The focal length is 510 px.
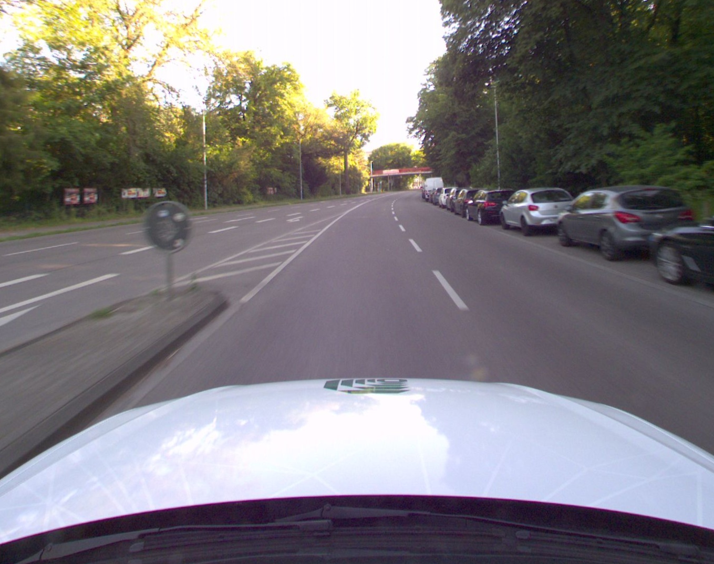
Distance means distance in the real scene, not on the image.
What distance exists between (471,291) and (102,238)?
15.2m

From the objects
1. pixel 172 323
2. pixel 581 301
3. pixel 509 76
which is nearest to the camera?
pixel 172 323

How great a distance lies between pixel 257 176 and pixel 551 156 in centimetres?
3238

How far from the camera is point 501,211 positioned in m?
19.5

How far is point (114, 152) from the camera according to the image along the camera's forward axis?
1077 inches

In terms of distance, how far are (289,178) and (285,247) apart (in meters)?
55.9

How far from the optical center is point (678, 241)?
7.59m

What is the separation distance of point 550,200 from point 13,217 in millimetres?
24991

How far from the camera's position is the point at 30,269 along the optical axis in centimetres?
1096

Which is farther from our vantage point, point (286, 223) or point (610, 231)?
point (286, 223)

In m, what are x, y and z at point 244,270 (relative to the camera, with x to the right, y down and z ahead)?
(-2.21, -0.26, 10.18)

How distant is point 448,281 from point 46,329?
225 inches

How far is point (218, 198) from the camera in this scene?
44.7 meters

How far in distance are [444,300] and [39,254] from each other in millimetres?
11667

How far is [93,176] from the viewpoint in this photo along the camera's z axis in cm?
3161

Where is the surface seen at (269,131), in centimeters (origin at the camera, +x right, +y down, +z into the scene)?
(-1013, -1716, 5652)

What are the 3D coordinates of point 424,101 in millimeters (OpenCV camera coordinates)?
(8680, -22784, 62247)

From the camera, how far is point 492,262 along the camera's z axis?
10613 millimetres

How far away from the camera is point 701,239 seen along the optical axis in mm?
7112

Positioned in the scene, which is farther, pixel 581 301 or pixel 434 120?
pixel 434 120

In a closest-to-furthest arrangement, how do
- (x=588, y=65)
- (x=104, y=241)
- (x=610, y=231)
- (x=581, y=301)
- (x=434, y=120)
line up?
1. (x=581, y=301)
2. (x=610, y=231)
3. (x=104, y=241)
4. (x=588, y=65)
5. (x=434, y=120)

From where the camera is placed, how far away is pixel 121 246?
1527 cm

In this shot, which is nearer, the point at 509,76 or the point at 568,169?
the point at 509,76
